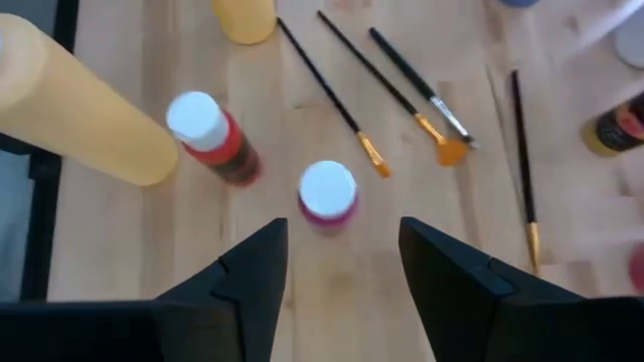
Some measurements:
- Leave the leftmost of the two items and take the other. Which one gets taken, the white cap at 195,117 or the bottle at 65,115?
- The white cap
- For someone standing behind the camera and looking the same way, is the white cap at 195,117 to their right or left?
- Left
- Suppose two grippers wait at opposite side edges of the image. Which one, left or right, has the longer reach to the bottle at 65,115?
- Right
